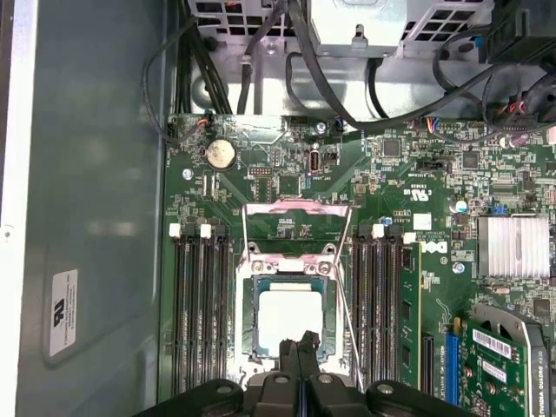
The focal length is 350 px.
Does the finned heatsink fit in 0.03 m of space side to side? (yes/no)
No
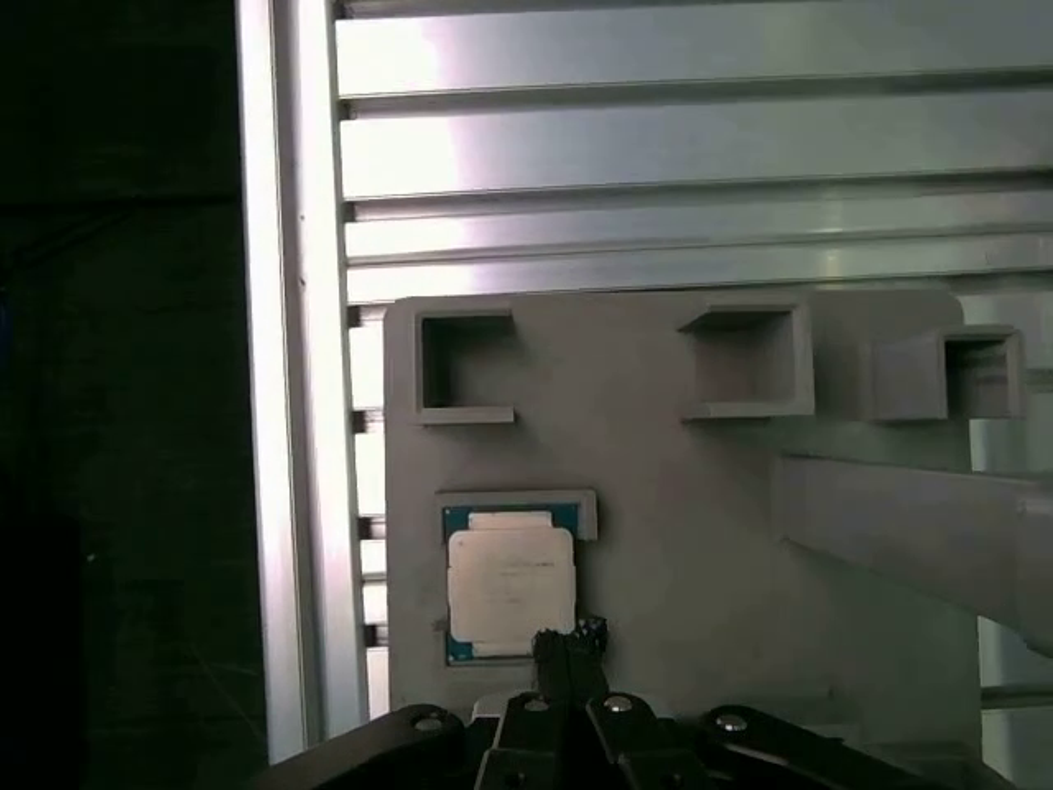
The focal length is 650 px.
Does the grey holder block near (956,371) fit in 0.04 m of space side to side? (yes/no)
Yes
